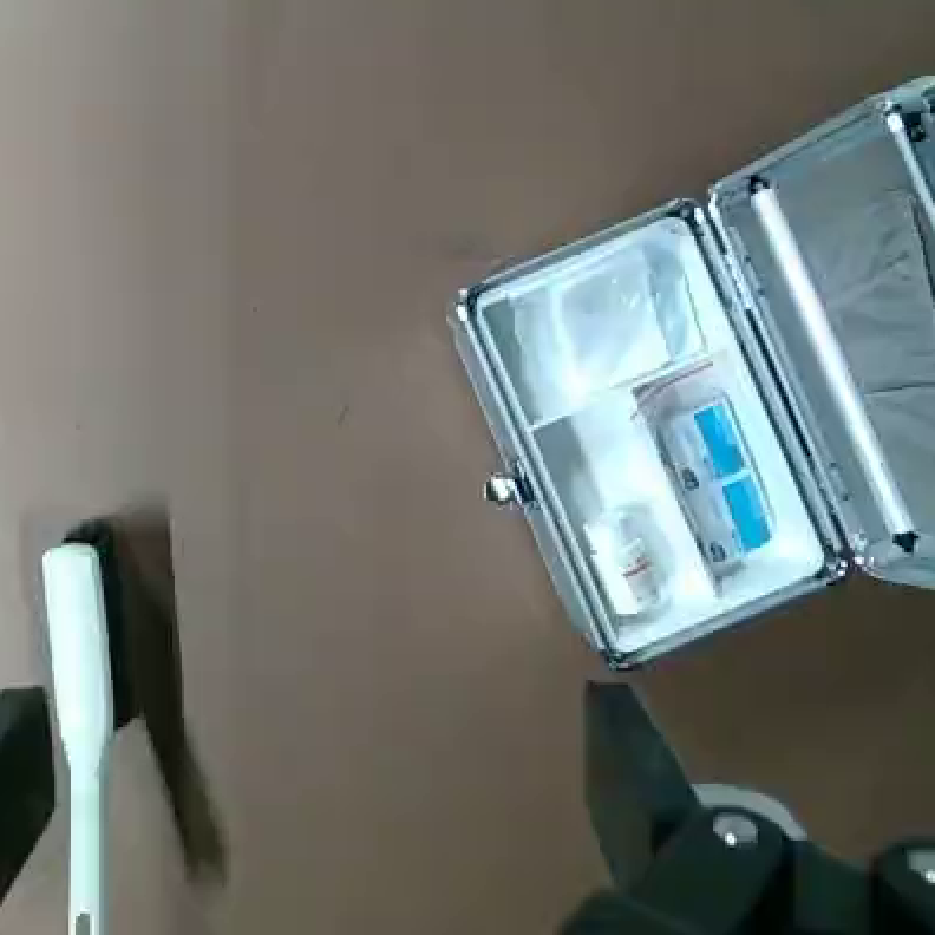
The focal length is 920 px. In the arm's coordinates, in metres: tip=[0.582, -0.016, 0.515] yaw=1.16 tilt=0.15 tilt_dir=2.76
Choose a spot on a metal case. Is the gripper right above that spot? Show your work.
Metal case: pixel (853, 291)
Spot straight below the gripper: (370, 474)
Gap right in the image ≈ 0.267 m
Gap up in the image ≈ 0.111 m
Image right, in the arm's axes = (cos(yaw), sin(yaw)) = (cos(1.16), sin(1.16)) = (0.399, 0.917)
Image up, in the arm's axes = (-sin(yaw), cos(yaw)) = (-0.917, 0.399)
Move = gap right × image right + gap up × image up = 0.267 × (0.399, 0.917) + 0.111 × (-0.917, 0.399) = (0.005, 0.289) m
New position = tip + move = (0.582, -0.016) + (0.005, 0.289) = (0.587, 0.273) m
Distance to move = √(0.005² + 0.289²) = 0.289 m
Lined up (within 0.02 m)? 0.289 ≥ 0.02, so no
